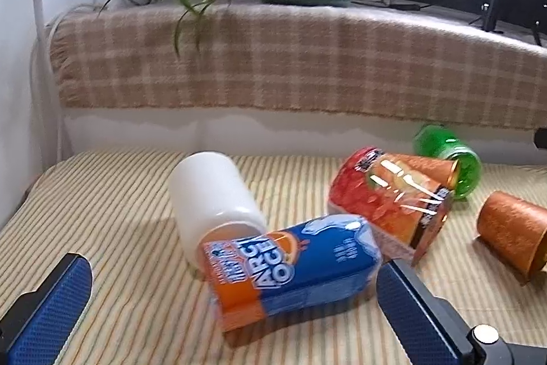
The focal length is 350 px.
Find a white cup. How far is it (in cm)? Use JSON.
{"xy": [212, 200], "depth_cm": 27.0}
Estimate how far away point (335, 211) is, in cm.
29.3
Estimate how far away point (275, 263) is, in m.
0.22
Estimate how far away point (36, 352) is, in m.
0.07
